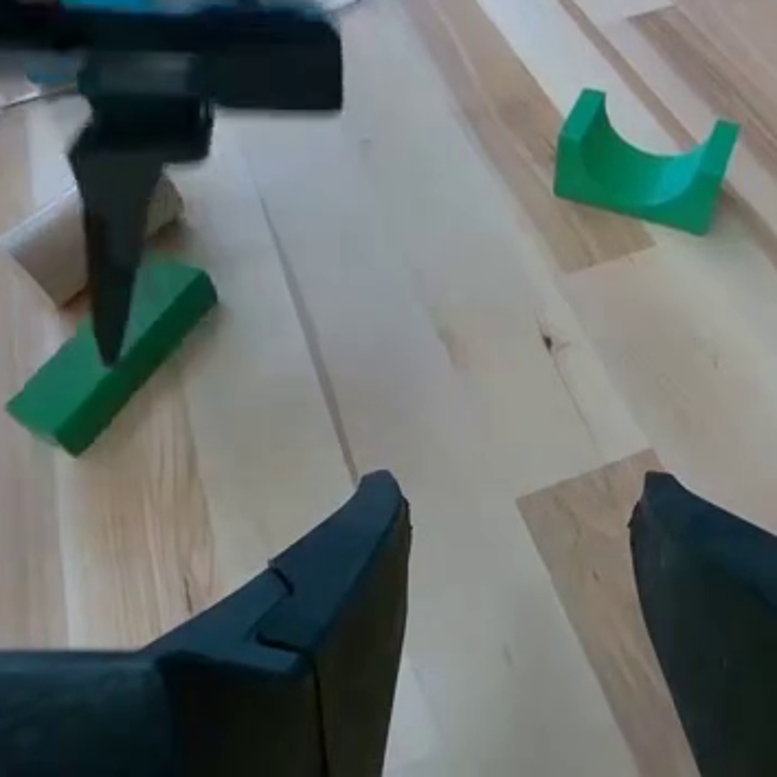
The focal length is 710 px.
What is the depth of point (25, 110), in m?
0.323
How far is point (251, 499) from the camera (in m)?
0.215
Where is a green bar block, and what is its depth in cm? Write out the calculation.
Pixel: (66, 404)
Endpoints: (36, 436), (194, 268)
Span in the image = √((194 − 36)² + (436 − 268)²) = 231 px
Real span ≈ 7.4 cm
Distance = focal length × real span / span in the image = 710 × 7.4 / 231 = 22.7 cm
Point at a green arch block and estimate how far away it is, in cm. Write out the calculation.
Pixel: (657, 187)
Endpoints: (561, 136), (720, 180)
Span in the image = √((720 − 561)² + (180 − 136)²) = 165 px
Real span ≈ 5.7 cm
Distance = focal length × real span / span in the image = 710 × 5.7 / 165 = 24.5 cm
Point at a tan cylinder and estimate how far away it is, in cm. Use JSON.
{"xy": [42, 242], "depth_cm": 24.0}
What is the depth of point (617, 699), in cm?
18.1
